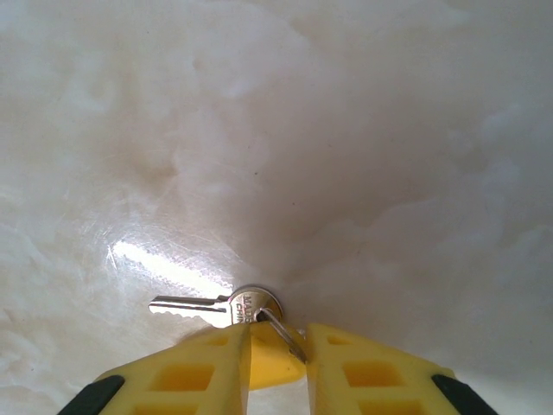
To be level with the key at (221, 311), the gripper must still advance 0.4in.
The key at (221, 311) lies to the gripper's left.
